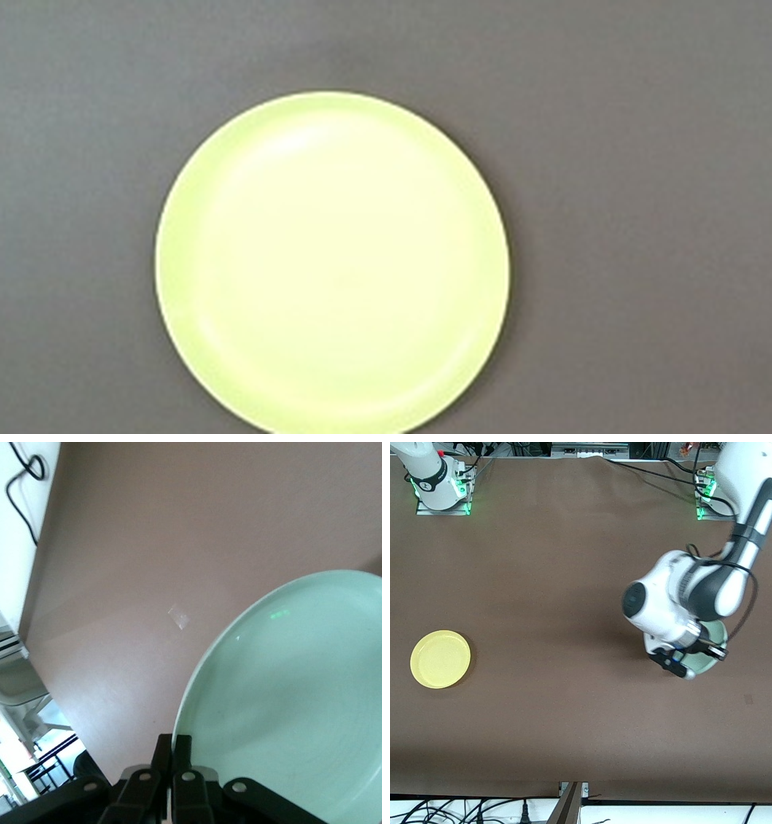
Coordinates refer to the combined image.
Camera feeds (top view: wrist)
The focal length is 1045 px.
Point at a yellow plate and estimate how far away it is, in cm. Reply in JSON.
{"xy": [332, 268], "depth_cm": 55.7}
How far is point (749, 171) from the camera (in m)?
0.552
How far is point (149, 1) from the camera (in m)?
0.540
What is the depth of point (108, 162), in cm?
55.3
